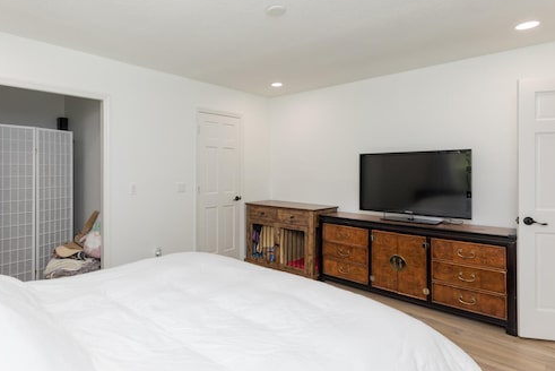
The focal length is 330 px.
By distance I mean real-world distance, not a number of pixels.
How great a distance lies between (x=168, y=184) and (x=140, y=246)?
73cm

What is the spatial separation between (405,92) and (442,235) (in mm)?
1640

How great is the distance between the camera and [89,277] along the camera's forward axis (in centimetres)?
186

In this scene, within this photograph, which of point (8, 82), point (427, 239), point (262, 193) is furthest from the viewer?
point (262, 193)

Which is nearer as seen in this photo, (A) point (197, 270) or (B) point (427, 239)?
(A) point (197, 270)

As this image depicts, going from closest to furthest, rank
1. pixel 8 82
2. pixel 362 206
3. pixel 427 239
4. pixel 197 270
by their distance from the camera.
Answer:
pixel 197 270 < pixel 8 82 < pixel 427 239 < pixel 362 206

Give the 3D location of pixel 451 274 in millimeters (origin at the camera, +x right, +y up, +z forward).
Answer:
(1537, -786, 3187)

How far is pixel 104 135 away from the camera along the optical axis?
307 centimetres

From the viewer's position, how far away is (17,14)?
2.11m

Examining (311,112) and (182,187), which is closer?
(182,187)

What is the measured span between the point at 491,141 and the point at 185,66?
10.2 feet

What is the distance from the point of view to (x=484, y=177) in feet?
11.2

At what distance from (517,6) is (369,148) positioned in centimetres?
200

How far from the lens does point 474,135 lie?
3471mm

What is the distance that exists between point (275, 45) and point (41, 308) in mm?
2531

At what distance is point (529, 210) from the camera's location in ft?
9.48

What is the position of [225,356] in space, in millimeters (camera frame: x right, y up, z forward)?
(-183, -579, 1140)

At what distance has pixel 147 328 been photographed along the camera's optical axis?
51.3 inches

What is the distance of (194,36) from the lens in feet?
8.57

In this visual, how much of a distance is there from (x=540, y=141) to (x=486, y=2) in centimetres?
126

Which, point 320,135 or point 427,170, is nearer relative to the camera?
point 427,170

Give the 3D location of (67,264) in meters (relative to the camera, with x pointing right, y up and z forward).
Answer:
(-2.17, -0.81, 3.24)

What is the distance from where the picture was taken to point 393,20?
97.2 inches
